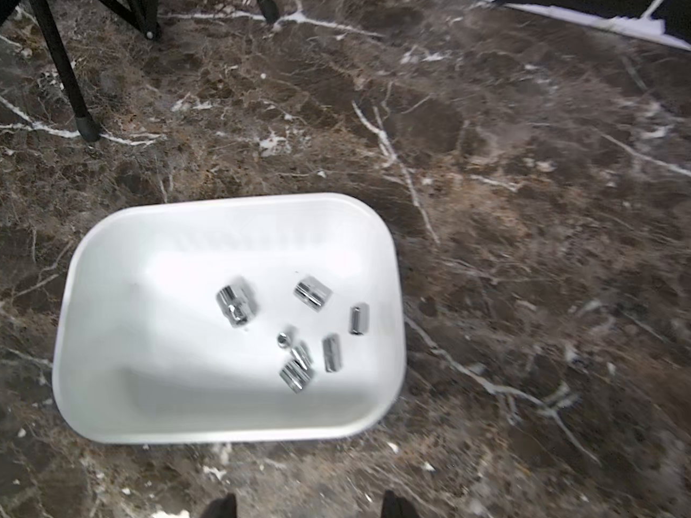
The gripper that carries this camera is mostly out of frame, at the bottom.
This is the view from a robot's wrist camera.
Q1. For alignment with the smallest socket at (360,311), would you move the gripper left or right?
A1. Right.

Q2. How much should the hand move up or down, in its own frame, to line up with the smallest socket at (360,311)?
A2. 2.1in down.

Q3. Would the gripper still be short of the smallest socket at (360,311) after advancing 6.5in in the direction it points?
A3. Yes.

